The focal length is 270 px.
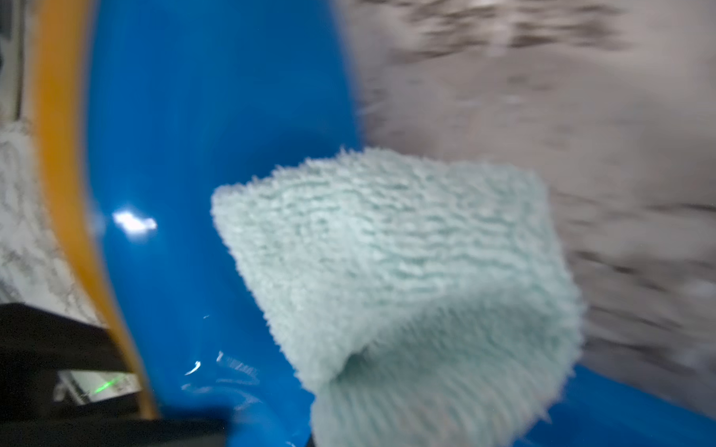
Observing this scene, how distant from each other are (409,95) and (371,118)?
0.016m

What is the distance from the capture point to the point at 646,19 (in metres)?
0.076

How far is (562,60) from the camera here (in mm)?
85

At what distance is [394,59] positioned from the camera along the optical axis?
4.11 inches

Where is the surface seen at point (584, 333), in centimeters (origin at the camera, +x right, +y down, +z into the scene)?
(7.6, 3.5, 9.1)

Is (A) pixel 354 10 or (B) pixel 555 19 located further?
(A) pixel 354 10

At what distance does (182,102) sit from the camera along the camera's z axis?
6.1 cm

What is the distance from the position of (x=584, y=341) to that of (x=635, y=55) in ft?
0.274

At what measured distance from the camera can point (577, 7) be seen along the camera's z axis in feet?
0.269

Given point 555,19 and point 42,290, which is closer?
point 555,19

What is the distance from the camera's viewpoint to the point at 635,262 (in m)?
0.083

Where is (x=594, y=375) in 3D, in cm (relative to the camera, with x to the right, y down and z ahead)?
(8.2, 4.9, 9.3)

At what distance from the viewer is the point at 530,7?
8.6cm

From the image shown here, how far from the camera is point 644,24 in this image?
0.251 ft

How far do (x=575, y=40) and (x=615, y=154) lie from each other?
35 mm

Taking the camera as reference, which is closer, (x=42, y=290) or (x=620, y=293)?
(x=620, y=293)

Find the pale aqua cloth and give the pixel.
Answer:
[406,275]
